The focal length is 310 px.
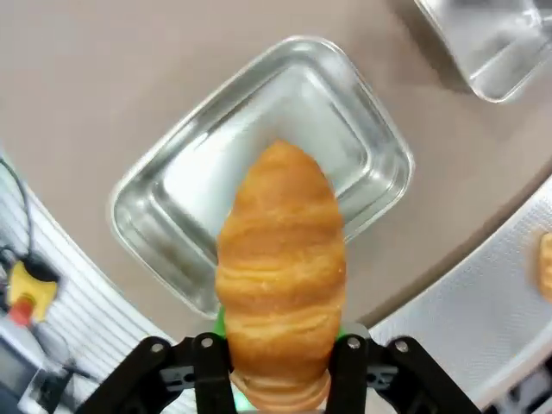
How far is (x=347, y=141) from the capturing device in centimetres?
23.0

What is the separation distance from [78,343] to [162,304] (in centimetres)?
38.5

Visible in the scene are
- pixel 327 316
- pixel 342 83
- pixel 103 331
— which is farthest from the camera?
pixel 103 331

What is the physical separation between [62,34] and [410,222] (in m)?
0.352

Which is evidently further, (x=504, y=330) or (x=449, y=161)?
(x=504, y=330)

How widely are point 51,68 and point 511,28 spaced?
41.6 cm

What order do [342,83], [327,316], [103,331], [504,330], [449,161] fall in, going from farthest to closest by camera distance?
[103,331] > [504,330] > [449,161] > [342,83] > [327,316]

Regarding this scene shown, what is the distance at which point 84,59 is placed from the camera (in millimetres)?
202

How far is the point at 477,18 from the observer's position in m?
0.195

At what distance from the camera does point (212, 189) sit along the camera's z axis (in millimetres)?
241

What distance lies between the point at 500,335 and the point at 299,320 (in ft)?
1.339

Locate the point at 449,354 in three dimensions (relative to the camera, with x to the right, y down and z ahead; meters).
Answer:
(0.222, 0.181, 0.333)

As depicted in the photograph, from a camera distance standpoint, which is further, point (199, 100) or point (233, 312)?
point (199, 100)

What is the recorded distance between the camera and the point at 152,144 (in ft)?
0.759

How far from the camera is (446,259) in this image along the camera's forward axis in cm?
28.1

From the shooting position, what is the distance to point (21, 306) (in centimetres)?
34.7

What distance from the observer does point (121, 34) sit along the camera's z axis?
0.198 meters

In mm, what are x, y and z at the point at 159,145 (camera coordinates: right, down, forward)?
(-71, -41, 177)

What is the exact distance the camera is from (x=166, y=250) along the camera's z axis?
22.7 cm

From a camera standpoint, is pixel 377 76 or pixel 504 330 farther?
pixel 504 330

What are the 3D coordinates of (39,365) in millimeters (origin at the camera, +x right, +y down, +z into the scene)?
(-463, 296, 432)

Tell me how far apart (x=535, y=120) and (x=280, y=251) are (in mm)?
313

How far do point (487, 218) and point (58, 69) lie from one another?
0.425 metres
